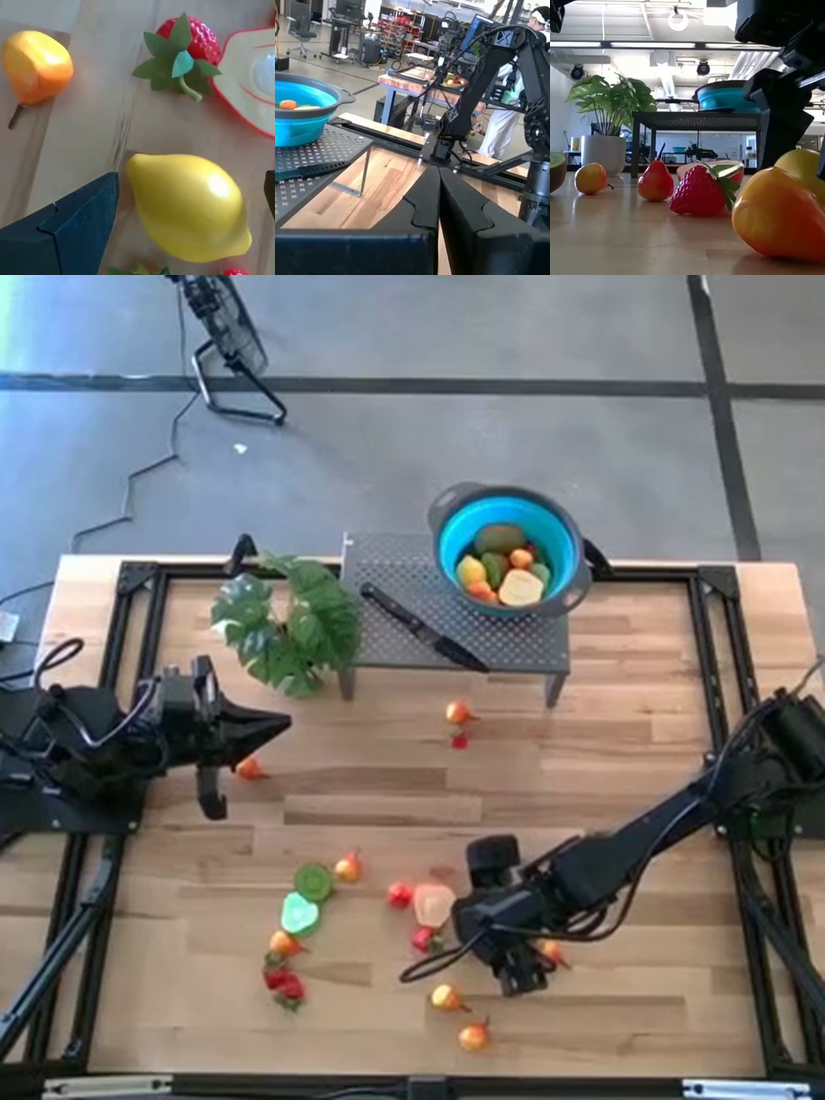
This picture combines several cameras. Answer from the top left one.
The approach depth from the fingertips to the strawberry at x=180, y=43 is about two centimetres.
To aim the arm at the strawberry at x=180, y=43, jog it one centimetre left and six centimetres up.
